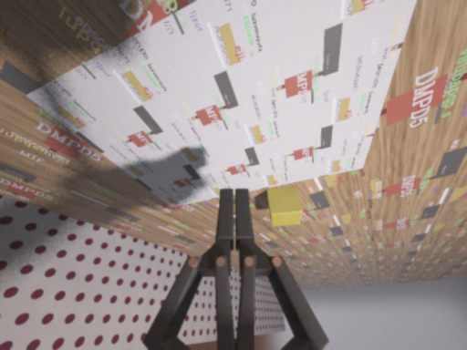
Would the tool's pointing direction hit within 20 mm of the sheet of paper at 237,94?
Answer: No.
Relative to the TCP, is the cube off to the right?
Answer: Yes.
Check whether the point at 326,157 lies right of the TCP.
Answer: Yes.
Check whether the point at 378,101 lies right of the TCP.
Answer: Yes.
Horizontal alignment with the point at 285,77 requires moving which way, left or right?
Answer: Right.
